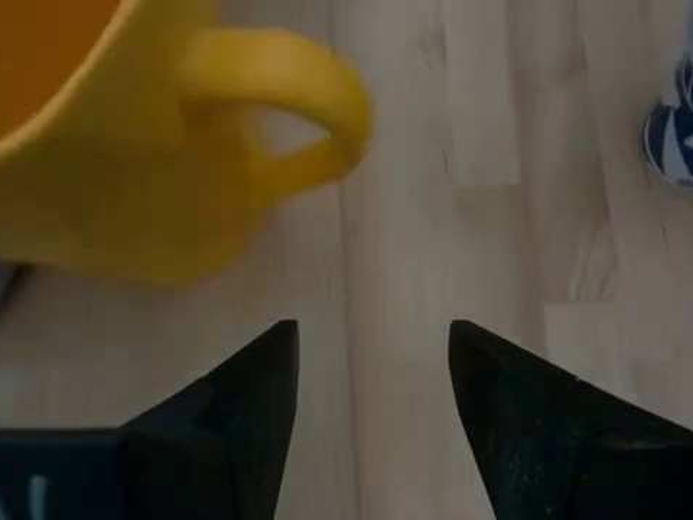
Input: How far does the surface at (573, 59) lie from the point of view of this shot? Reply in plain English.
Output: Seen from the camera, the surface at (573, 59) lies at a depth of 32.2 cm.
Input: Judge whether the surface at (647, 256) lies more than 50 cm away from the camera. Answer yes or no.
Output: No
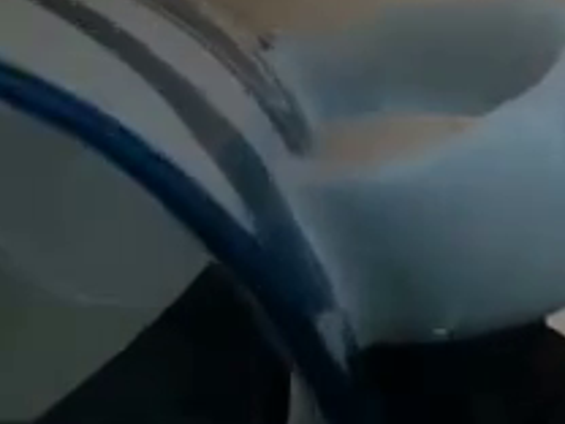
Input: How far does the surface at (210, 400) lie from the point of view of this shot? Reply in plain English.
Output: Seen from the camera, the surface at (210, 400) lies at a depth of 6.4 cm.
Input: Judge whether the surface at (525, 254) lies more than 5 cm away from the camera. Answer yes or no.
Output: Yes
